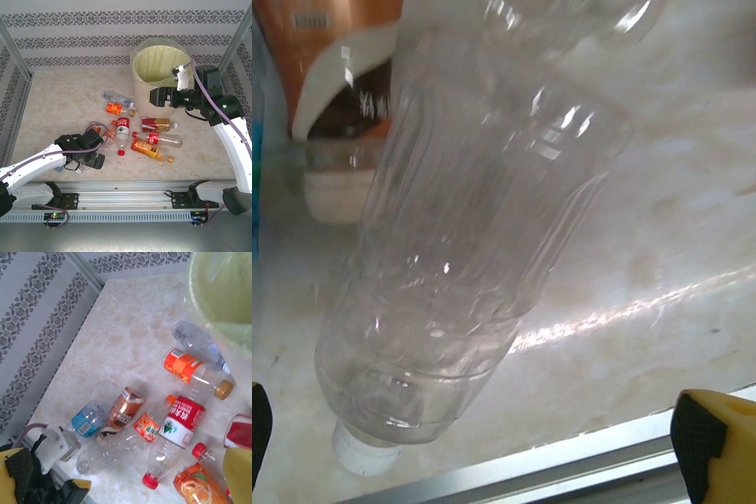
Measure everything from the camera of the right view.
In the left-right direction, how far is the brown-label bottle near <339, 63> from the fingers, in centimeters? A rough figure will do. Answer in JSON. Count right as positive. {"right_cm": -4}
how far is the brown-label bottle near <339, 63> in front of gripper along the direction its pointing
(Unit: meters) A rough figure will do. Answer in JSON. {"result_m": 0.07}
